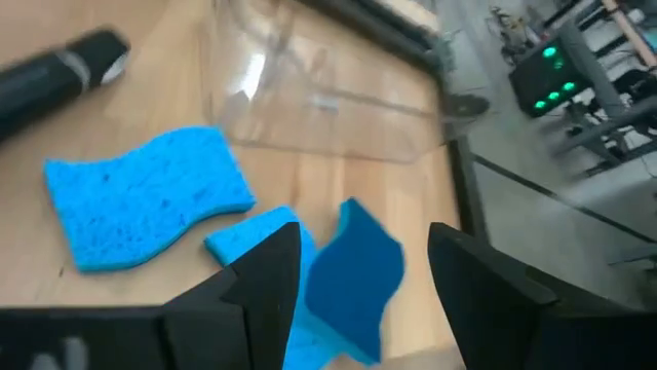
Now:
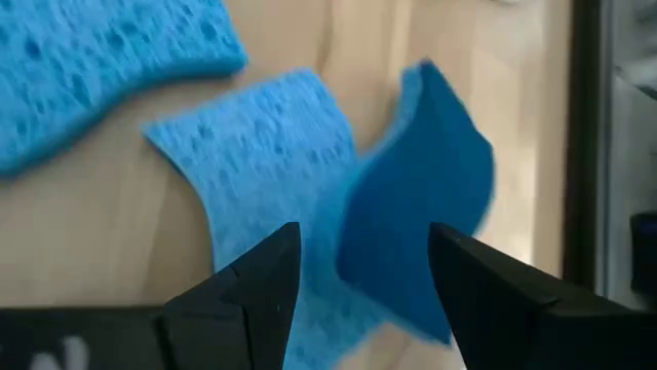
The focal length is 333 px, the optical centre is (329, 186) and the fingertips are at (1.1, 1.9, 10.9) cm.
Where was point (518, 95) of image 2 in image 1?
[421, 214]
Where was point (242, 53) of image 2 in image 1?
[254, 200]
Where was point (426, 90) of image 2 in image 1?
[352, 214]
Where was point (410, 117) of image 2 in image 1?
[344, 228]
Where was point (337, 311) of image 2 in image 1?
[310, 340]
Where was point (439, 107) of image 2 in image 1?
[362, 223]
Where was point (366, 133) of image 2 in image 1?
[321, 241]
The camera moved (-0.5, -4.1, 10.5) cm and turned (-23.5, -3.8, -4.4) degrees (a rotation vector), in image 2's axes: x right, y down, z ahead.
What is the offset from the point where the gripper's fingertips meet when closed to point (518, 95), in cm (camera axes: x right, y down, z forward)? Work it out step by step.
Same point in image 1: (421, 214)
Lens distortion: small
Without the rotation = (421, 214) rotated by (23.5, 3.8, 4.4) degrees = (453, 81)
Parallax in x = 453 − 518 = -65 px
Pixels from centre = 453 − 329 = 124 px
Depth = (focal length × move right − pixels from centre × move ahead) ÷ parallax = (333 × (-0.5) − 124 × 10.5) ÷ (-65) = (-166.5 − 1302) ÷ (-65) = -1468.5 ÷ (-65) = 22.6 cm
Right of the camera ≈ 13.0 cm
Down from the camera ≈ -6.2 cm
From the fingertips = (right, down, depth) − fingertips = (13.0, -6.2, 22.6) − (1.1, 1.9, 10.9) = (11.9, -8.1, 11.7) cm
Between the fingers? no
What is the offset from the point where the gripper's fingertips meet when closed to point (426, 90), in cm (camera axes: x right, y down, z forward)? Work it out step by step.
Same point in image 1: (352, 214)
Lens distortion: small
Without the rotation = (352, 214) rotated by (23.5, 3.8, 4.4) degrees = (380, 76)
Parallax in x = 380 − 426 = -46 px
Pixels from centre = 380 − 329 = 51 px
Depth = (focal length × move right − pixels from centre × move ahead) ÷ parallax = (333 × (-0.5) − 51 × 10.5) ÷ (-46) = (-166.5 − 535.5) ÷ (-46) = -702 ÷ (-46) = 15.3 cm
Right of the camera = (x − centre x) × depth ÷ focal length = (426 − 329) × 15.3 ÷ 333 = 4.5 cm
Down from the camera = (y − centre y) × depth ÷ focal length = (90 − 186) × 15.3 ÷ 333 = -4.4 cm
From the fingertips = (right, down, depth) − fingertips = (4.5, -4.4, 15.3) − (1.1, 1.9, 10.9) = (3.4, -6.3, 4.4) cm
Between the fingers? no
